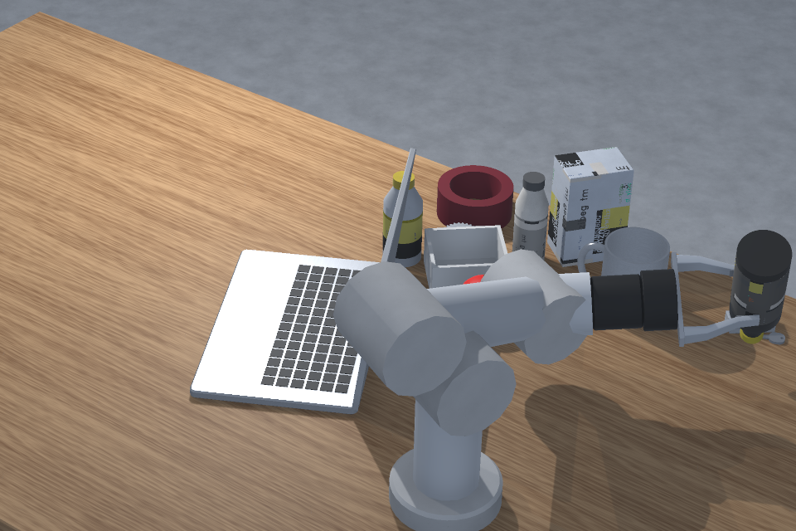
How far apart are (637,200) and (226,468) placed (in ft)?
6.444

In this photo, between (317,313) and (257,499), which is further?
(317,313)

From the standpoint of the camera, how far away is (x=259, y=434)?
83.59 inches

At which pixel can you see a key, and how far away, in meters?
[775,338], 2.293 meters

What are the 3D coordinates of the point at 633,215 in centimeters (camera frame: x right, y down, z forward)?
(52.1, -11.1, 380.0)

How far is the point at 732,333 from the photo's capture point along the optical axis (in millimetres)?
2304

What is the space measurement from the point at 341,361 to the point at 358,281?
401 millimetres

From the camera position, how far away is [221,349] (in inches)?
88.13

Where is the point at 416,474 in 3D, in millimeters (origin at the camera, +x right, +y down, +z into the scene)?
(22, 241, 1990)

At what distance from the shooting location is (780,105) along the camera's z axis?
420.1cm

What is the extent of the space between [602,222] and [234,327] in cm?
53.4

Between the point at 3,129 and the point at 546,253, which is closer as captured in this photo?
the point at 546,253

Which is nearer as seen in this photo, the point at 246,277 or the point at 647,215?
the point at 246,277

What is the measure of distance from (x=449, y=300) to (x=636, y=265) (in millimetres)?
450

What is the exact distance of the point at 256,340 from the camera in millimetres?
2255

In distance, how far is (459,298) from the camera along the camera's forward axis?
1.909 meters

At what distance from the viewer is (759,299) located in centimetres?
207.3

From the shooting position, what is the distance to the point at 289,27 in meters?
4.484
